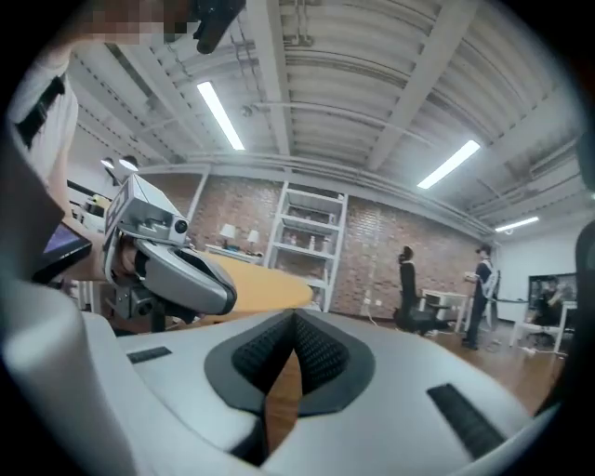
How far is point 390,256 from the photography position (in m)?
2.373

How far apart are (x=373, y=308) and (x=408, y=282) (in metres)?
1.387

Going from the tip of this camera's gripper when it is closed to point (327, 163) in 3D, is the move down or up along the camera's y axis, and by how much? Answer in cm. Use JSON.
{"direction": "up", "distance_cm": 131.9}

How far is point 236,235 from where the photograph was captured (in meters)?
2.602

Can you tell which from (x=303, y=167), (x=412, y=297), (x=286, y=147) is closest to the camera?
(x=412, y=297)

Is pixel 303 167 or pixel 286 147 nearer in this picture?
pixel 286 147

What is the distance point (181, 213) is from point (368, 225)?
412.5cm

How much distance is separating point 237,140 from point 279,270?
7.360 feet

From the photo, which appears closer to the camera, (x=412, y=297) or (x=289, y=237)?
(x=412, y=297)

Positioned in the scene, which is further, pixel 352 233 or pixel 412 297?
pixel 352 233

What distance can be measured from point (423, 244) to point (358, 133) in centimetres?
254.3

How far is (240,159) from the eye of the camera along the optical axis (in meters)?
2.478

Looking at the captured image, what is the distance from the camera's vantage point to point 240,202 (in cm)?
272.9

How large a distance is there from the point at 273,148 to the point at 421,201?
323.4 centimetres

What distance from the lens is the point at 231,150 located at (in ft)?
8.430

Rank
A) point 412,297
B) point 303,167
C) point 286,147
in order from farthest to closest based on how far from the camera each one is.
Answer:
point 303,167 > point 286,147 > point 412,297

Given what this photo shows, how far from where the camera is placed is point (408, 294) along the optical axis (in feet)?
3.692

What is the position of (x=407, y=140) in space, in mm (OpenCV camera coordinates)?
(1760, -1507, 1590)

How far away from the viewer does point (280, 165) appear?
8.338ft

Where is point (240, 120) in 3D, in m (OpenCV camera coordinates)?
(-0.968, -2.033, 1.935)

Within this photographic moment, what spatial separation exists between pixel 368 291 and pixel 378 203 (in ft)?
5.791

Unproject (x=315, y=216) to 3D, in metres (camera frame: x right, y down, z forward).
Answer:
(0.377, -0.387, 2.614)

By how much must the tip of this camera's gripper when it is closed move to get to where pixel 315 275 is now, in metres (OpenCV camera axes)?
(0.360, 0.643, 2.312)

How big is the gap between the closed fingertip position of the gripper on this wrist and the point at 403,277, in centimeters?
168.7

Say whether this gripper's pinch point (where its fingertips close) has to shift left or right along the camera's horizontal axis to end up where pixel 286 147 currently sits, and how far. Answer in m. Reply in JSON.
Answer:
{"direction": "left", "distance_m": 0.140}

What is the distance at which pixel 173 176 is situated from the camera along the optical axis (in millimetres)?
2958

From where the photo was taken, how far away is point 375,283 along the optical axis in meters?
2.299
